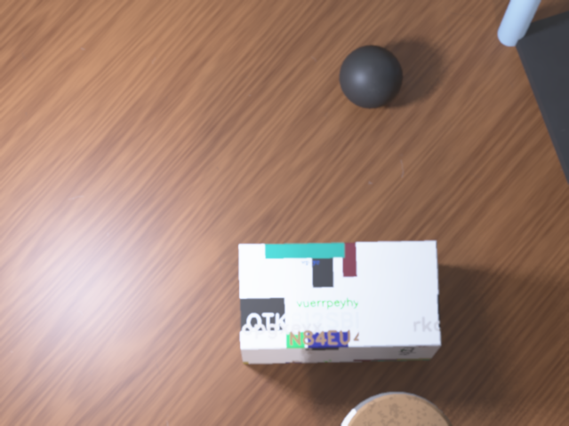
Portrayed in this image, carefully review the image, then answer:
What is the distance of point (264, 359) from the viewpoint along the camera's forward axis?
99.4cm

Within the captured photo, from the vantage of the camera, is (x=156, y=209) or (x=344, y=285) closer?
(x=344, y=285)

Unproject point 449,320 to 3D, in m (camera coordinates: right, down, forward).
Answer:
(0.109, 0.071, 1.019)

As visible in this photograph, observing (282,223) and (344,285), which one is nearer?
(344,285)

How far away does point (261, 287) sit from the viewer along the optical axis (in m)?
0.949

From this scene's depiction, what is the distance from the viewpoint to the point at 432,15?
106.6 centimetres

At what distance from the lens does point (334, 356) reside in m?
0.983

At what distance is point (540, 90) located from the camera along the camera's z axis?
1.041 meters

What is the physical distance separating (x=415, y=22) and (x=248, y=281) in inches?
9.33

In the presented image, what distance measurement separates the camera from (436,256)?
954 mm

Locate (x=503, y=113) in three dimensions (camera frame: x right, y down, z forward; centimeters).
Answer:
(14.9, -6.8, 105.1)

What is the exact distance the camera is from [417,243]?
0.956m

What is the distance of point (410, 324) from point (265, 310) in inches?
3.51

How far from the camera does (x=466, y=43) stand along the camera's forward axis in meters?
1.061

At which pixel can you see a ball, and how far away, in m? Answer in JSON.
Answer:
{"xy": [371, 76], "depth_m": 1.012}

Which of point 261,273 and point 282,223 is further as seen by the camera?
point 282,223

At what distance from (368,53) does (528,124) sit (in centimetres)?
12.4

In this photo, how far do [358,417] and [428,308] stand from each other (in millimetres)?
111
